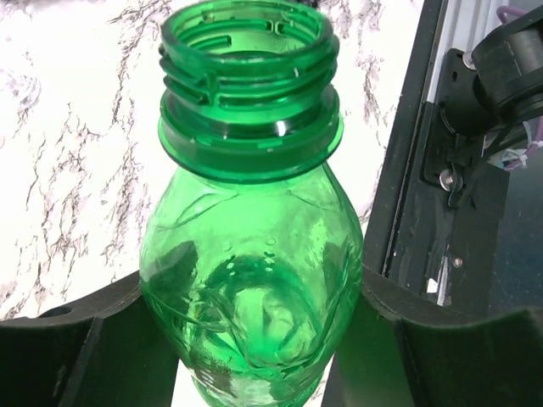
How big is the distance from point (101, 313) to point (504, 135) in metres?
0.477

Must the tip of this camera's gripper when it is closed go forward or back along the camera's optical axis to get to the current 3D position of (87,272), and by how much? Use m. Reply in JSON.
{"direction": "forward", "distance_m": 0.171}

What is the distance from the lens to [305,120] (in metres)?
0.059

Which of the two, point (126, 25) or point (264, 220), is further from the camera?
point (126, 25)

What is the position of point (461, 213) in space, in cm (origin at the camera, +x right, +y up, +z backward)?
(22.6, -0.7, -39.7)

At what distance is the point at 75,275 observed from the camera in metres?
0.318

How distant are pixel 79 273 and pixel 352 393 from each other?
12.04 inches

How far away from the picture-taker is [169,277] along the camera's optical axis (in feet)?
0.245

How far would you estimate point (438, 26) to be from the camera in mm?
461

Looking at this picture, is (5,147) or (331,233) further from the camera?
(5,147)

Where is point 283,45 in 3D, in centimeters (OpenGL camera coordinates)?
(0.2, 3.1, -6.3)

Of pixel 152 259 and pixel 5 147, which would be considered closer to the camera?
pixel 152 259

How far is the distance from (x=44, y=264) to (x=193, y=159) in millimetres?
333

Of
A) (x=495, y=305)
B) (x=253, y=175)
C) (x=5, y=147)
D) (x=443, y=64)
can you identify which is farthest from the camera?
(x=443, y=64)

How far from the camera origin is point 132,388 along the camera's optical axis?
0.269 feet

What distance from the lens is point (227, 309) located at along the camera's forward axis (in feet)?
0.227

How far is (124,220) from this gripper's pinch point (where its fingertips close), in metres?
0.238

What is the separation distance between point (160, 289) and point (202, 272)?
1.5 centimetres

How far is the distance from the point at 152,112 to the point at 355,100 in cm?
24.2

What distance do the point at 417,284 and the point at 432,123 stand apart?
0.664 ft

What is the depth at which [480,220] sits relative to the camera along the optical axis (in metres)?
0.398

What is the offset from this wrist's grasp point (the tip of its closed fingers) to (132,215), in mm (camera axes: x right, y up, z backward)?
(-138, 10, -190)

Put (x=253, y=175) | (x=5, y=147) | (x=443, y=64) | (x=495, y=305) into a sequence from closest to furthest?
(x=253, y=175)
(x=5, y=147)
(x=495, y=305)
(x=443, y=64)

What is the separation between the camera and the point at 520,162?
425 mm

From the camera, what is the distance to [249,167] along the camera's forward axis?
0.061m

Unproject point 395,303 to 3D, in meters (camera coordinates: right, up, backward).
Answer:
(0.029, -0.023, -0.078)

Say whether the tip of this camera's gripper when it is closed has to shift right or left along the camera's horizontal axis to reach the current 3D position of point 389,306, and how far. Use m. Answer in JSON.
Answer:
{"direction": "right", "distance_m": 0.033}
